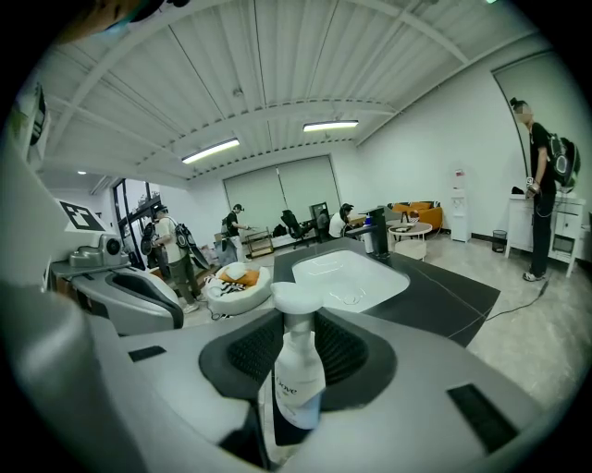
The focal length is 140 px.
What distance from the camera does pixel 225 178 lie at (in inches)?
149.20

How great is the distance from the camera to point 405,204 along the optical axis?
3.033 m

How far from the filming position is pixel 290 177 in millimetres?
4159

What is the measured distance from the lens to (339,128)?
3172 millimetres

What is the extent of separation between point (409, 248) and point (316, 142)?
395.6 cm

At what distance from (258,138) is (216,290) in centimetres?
331.3

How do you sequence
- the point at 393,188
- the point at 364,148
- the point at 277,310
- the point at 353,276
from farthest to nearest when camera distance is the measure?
the point at 364,148 → the point at 393,188 → the point at 353,276 → the point at 277,310

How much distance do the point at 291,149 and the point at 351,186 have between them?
7.347ft

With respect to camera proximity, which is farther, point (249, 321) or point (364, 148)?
point (364, 148)

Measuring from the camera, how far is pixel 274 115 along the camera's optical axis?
2004 millimetres

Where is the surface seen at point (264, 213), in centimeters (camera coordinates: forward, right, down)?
(425.4, -114.0, -77.1)

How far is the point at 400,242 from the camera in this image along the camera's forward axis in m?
1.983

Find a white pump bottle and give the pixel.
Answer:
(298, 372)

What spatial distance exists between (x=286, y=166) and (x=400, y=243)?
3744 mm

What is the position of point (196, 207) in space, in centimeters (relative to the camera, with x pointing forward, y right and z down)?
(375.4, -325.3, -97.8)

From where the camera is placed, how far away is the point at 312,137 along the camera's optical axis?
345.5 cm

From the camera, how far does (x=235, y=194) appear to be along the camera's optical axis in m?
4.019

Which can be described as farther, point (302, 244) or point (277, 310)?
point (302, 244)
